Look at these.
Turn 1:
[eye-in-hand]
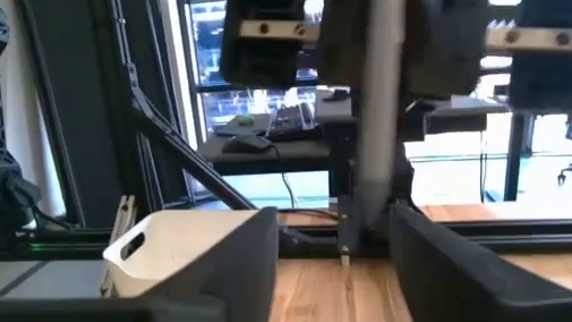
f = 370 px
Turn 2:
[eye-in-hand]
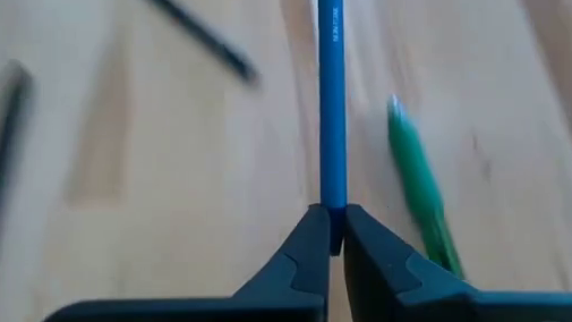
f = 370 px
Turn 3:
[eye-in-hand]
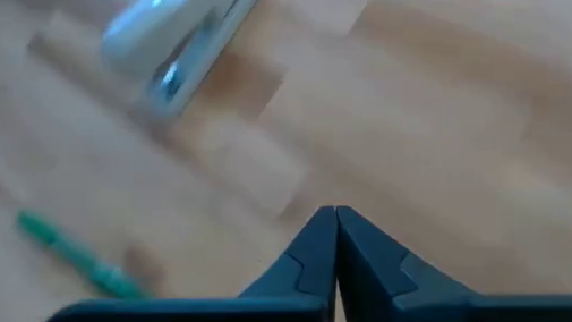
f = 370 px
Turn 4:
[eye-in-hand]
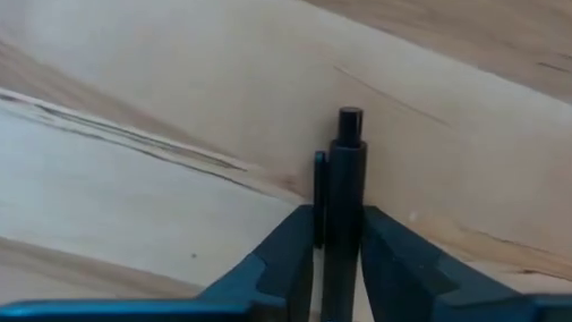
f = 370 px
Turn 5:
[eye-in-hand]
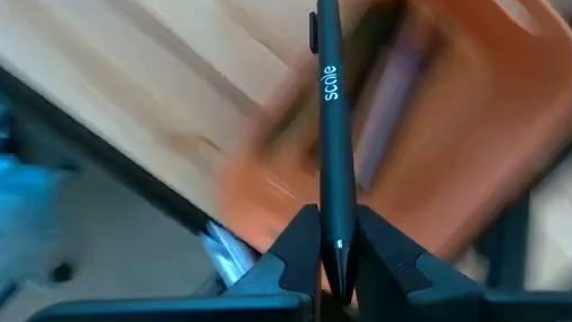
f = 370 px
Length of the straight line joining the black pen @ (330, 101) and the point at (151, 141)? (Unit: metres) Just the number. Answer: 0.21
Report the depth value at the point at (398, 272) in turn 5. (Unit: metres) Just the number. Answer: 0.07
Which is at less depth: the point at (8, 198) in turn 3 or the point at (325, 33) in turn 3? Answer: point at (325, 33) in turn 3
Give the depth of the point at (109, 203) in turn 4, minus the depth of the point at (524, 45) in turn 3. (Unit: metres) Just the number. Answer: -0.10
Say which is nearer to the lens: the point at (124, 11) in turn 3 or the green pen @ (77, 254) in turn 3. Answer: green pen @ (77, 254) in turn 3
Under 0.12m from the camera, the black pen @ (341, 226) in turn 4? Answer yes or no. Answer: Yes
